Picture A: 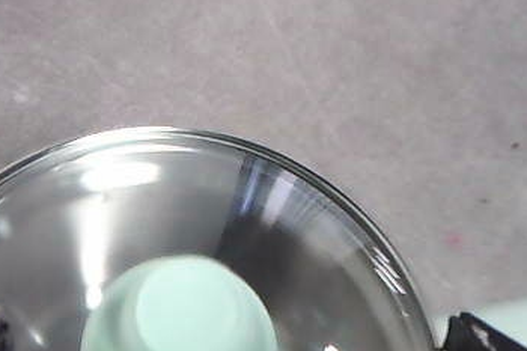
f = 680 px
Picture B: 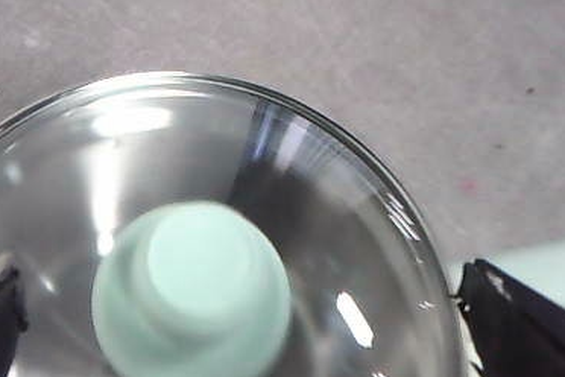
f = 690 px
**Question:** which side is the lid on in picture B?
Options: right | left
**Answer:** left

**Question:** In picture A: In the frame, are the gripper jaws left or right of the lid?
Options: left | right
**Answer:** right

